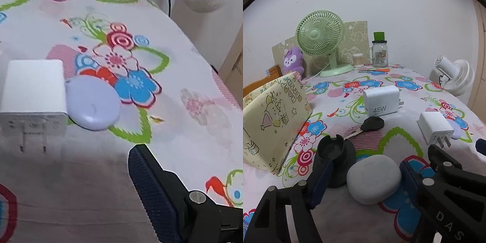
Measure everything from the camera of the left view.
* **depth at the point at <16, 211>:** 11.4 cm
* **the lilac disc @ <92, 107> distance from lens:** 15.8 cm
* **depth to the point at <56, 87>:** 13.8 cm
* **dist the lilac disc @ <92, 107> to the small white charger @ <33, 101>:** 4.2 cm
* **the point at <203, 205> depth from viewpoint:** 8.2 cm
* **range to the small white charger @ <33, 101>:** 12.8 cm
